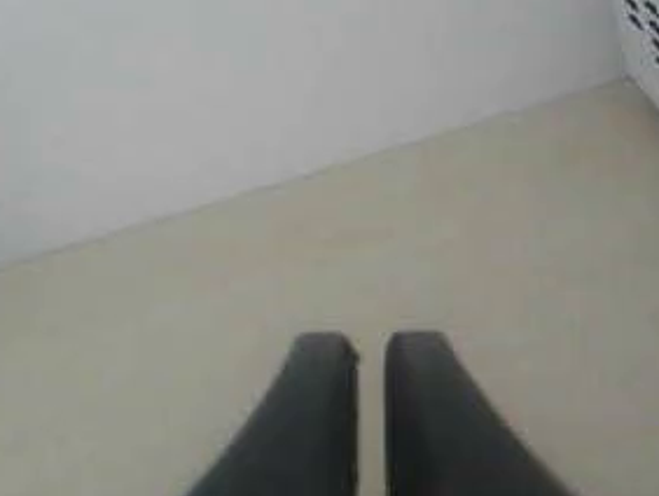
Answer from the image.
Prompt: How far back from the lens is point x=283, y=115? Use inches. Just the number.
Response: 27

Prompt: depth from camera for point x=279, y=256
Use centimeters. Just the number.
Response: 63

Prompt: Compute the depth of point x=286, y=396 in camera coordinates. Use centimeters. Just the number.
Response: 10

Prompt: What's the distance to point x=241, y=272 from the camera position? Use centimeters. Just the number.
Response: 63

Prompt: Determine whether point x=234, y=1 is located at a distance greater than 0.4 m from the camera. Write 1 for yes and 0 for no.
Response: 1

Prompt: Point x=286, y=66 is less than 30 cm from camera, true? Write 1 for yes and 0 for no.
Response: 0

